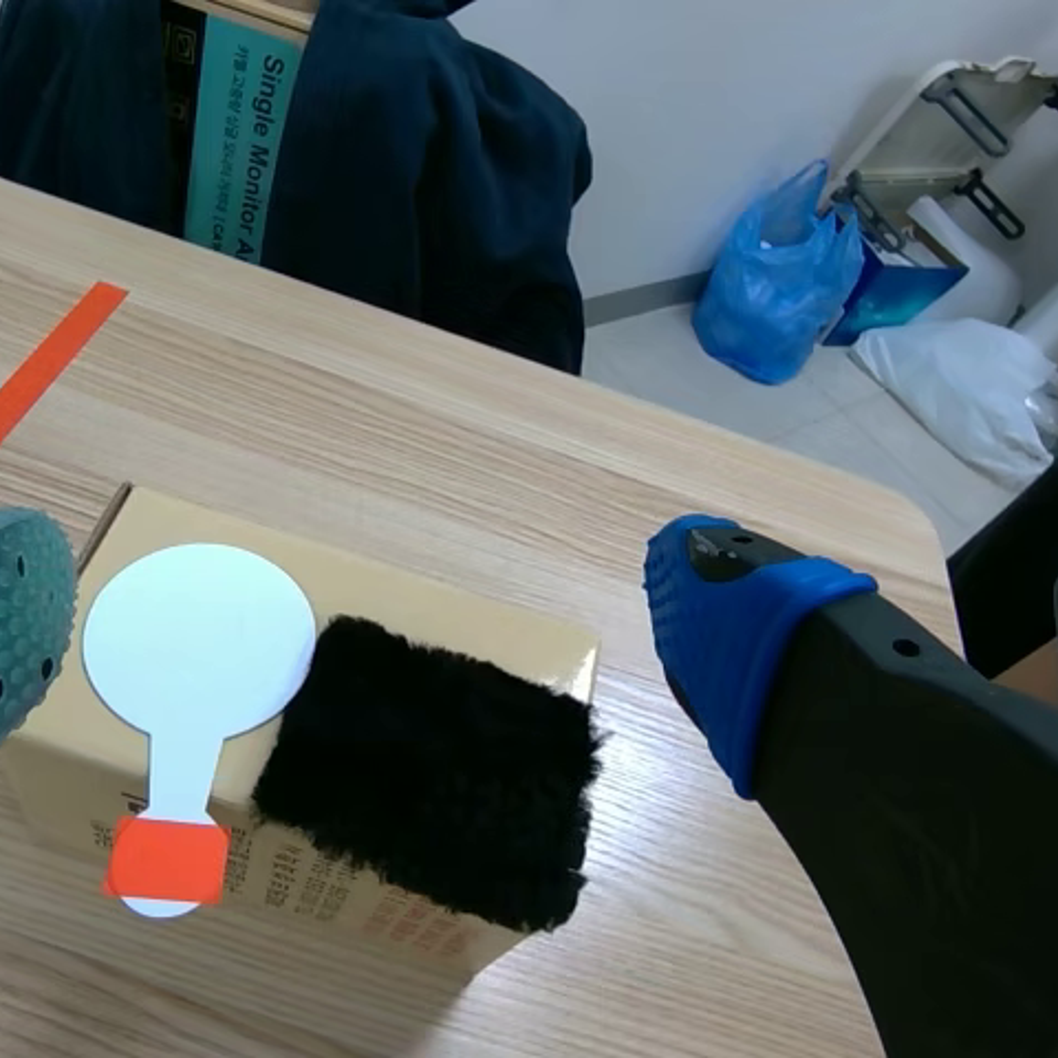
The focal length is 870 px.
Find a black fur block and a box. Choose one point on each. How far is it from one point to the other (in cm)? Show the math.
Black fur block: at (433, 770), depth ≈ 25.1 cm
Box: at (76, 761), depth ≈ 24.6 cm
Offset in the image plane ≈ 10.3 cm
Depth offset = 25.1 - 24.6 = 0.5 cm
Distance = sqrt(offset in the image plane^2 + depth offset^2) = sqrt(10.3^2 + 0.5^2) = 10.3 cm
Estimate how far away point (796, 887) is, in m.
0.38
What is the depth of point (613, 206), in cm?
156.1
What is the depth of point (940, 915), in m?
0.07
